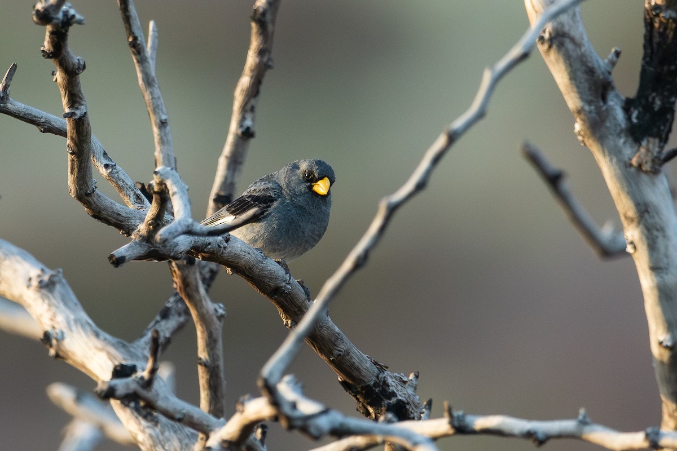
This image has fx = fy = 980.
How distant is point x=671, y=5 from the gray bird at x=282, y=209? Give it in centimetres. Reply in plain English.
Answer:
Estimated: 27.2 centimeters.
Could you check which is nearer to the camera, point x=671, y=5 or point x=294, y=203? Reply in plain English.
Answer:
Point x=671, y=5 is in front.
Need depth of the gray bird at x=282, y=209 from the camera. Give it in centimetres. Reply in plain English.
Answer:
Close to 63.3 centimeters.
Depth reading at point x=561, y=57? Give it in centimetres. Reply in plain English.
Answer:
The depth is 49.2 centimeters.
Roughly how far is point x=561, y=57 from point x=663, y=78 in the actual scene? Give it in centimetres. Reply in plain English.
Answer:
Straight line: 5.1 centimeters.
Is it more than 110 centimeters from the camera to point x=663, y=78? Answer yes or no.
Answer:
No.
